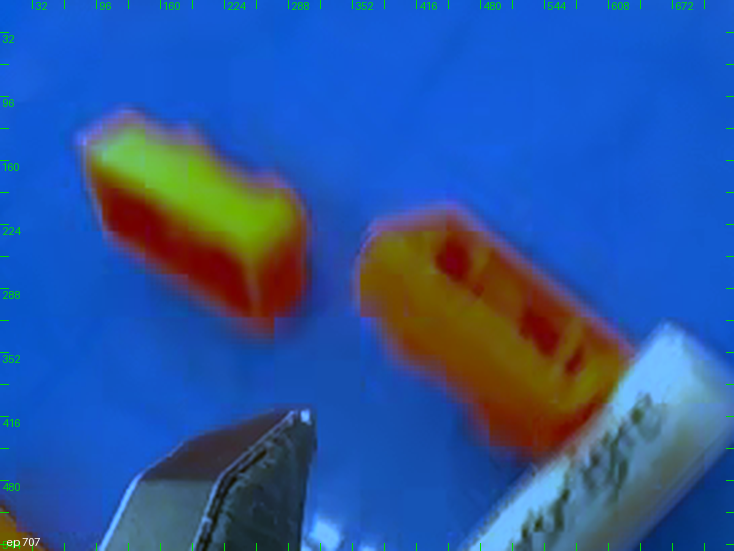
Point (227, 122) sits 182 mm from the camera.
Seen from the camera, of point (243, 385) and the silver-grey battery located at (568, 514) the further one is point (243, 385).
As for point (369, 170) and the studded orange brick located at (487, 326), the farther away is point (369, 170).
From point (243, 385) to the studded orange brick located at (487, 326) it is 47 mm.
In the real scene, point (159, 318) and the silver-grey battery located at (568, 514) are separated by 78 mm, point to point.
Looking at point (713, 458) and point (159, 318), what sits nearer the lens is point (713, 458).
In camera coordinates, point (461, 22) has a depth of 172 mm.
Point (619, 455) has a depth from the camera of 129 mm.
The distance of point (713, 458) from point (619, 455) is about 18 mm.
